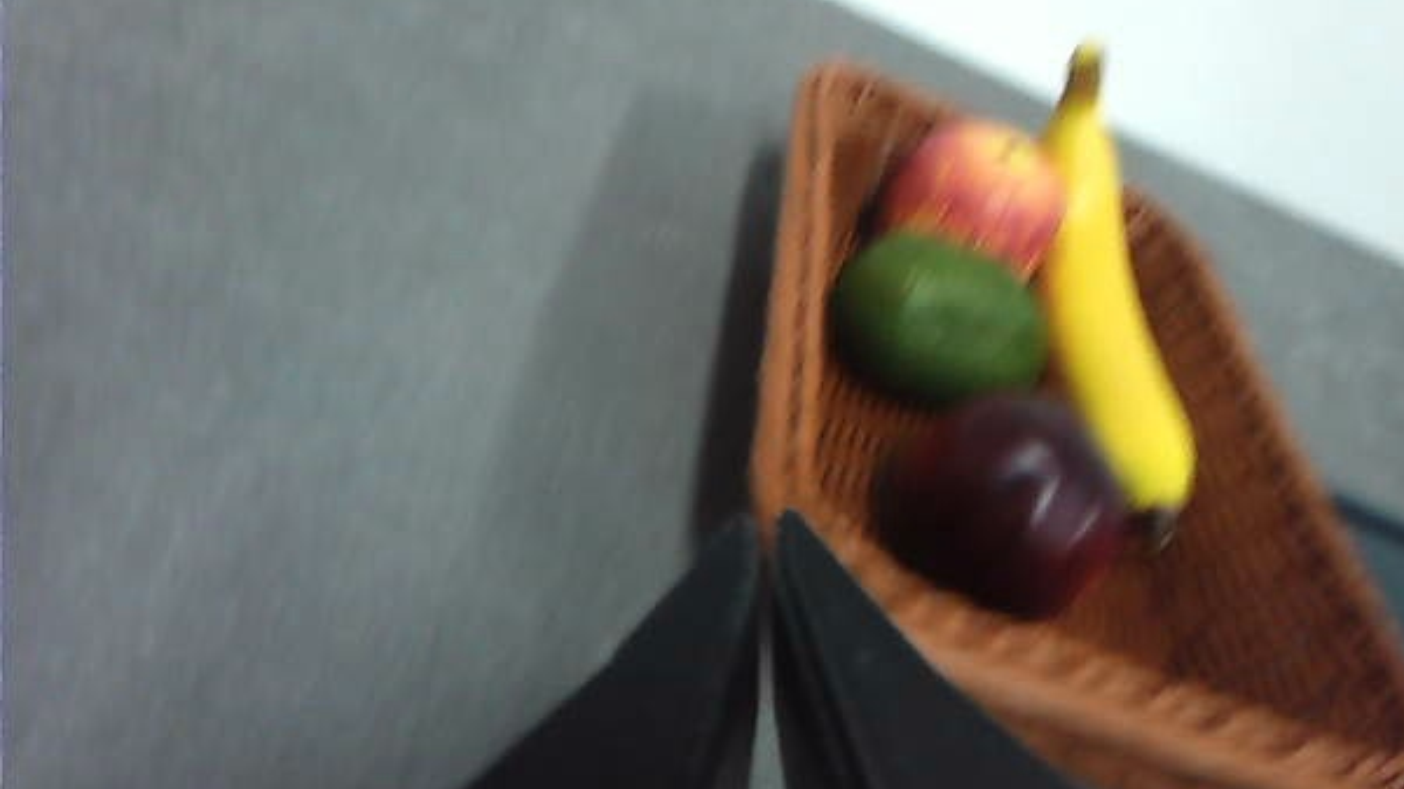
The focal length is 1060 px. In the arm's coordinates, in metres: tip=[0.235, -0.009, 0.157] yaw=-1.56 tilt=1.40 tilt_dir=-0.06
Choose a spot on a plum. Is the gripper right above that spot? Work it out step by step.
Plum: at (1014, 502)
Spot straight below the gripper: below the picture
Offset right in the picture: about 0.099 m
Offset up in the picture: about 0.121 m
Picture right, in the arm's axes = (cos(yaw), sin(yaw)) = (cos(-1.56), sin(-1.56)) = (0.011, -1.000)
Picture up, in the arm's axes = (-sin(yaw), cos(yaw)) = (1.000, 0.011)
Move = offset right * picture right + offset up * picture up = 0.099 * (0.011, -1.000) + 0.121 * (1.000, 0.011) = (0.122, -0.098) m
New position = tip + move = (0.235, -0.009) + (0.122, -0.098) = (0.357, -0.107) m
Length of the move = sqrt(0.122^2 + (-0.098)^2) = 0.156 m
Lined up (within 0.02 m)? 0.156 >= 0.02, so no
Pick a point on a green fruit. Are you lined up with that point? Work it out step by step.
Green fruit: at (939, 317)
Spot straight below the gripper: below the picture
Offset right in the picture: about 0.089 m
Offset up in the picture: about 0.202 m
Picture right, in the arm's axes = (cos(yaw), sin(yaw)) = (cos(-1.56), sin(-1.56)) = (0.011, -1.000)
Picture up, in the arm's axes = (-sin(yaw), cos(yaw)) = (1.000, 0.011)
Move = offset right * picture right + offset up * picture up = 0.089 * (0.011, -1.000) + 0.202 * (1.000, 0.011) = (0.203, -0.087) m
New position = tip + move = (0.235, -0.009) + (0.203, -0.087) = (0.438, -0.096) m
Length of the move = sqrt(0.203^2 + (-0.087)^2) = 0.221 m
Lined up (within 0.02 m)? 0.221 >= 0.02, so no
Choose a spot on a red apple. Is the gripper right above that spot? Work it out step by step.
Red apple: at (983, 183)
Spot straight below the gripper: below the picture
Offset right in the picture: about 0.105 m
Offset up in the picture: about 0.270 m
Picture right, in the arm's axes = (cos(yaw), sin(yaw)) = (cos(-1.56), sin(-1.56)) = (0.011, -1.000)
Picture up, in the arm's axes = (-sin(yaw), cos(yaw)) = (1.000, 0.011)
Move = offset right * picture right + offset up * picture up = 0.105 * (0.011, -1.000) + 0.270 * (1.000, 0.011) = (0.271, -0.102) m
New position = tip + move = (0.235, -0.009) + (0.271, -0.102) = (0.506, -0.111) m
Length of the move = sqrt(0.271^2 + (-0.102)^2) = 0.290 m
Lined up (within 0.02 m)? 0.290 >= 0.02, so no
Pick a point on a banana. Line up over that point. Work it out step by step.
Banana: at (1103, 312)
Spot straight below the gripper: below the picture
Offset right in the picture: about 0.166 m
Offset up in the picture: about 0.252 m
Picture right, in the arm's axes = (cos(yaw), sin(yaw)) = (cos(-1.56), sin(-1.56)) = (0.011, -1.000)
Picture up, in the arm's axes = (-sin(yaw), cos(yaw)) = (1.000, 0.011)
Move = offset right * picture right + offset up * picture up = 0.166 * (0.011, -1.000) + 0.252 * (1.000, 0.011) = (0.254, -0.163) m
New position = tip + move = (0.235, -0.009) + (0.254, -0.163) = (0.489, -0.172) m
Length of the move = sqrt(0.254^2 + (-0.163)^2) = 0.302 m
Already lined up (within 0.02 m)? 0.302 >= 0.02, so no
